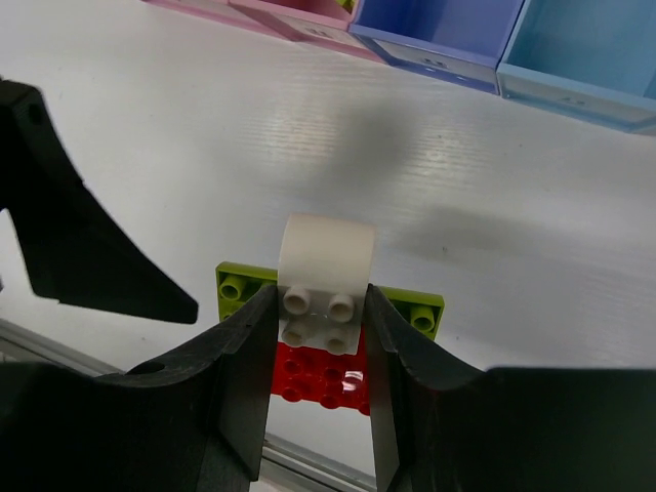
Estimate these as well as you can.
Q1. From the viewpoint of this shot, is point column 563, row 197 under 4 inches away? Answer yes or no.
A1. No.

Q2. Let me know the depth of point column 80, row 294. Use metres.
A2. Approx. 0.186 metres.

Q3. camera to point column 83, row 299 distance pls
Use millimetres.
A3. Approx. 189 millimetres.

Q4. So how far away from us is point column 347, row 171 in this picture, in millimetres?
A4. Approx. 289 millimetres.

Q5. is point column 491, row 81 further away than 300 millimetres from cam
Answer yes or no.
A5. No.

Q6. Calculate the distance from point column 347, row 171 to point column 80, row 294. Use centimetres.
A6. Approx. 18.1 centimetres.

